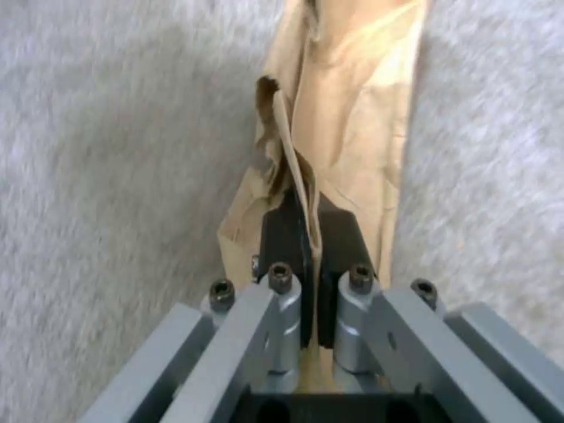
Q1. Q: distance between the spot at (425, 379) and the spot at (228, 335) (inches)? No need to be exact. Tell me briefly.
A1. Straight line: 2 inches.

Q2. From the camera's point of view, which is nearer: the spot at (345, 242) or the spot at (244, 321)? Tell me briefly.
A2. The spot at (244, 321), I think.

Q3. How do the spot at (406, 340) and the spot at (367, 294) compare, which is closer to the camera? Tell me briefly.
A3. The spot at (406, 340) is closer.

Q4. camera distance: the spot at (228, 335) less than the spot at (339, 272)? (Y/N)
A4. Y

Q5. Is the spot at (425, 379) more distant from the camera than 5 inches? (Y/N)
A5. N

